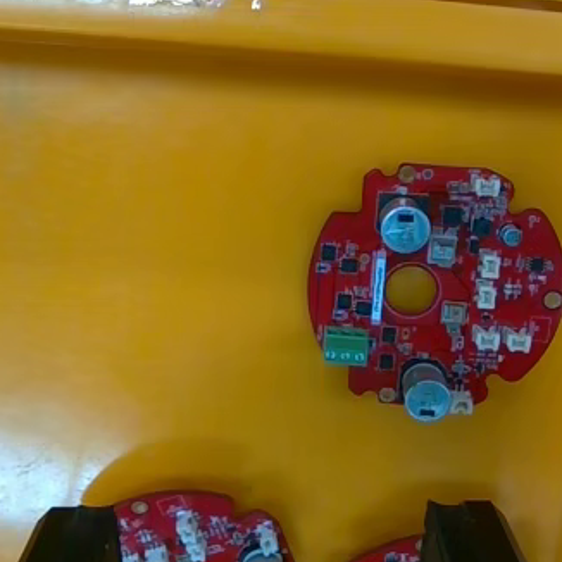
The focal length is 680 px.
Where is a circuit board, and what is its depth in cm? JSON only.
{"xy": [499, 288], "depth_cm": 24.0}
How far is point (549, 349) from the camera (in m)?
0.261
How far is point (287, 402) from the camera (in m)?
0.260
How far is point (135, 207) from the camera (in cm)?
23.8
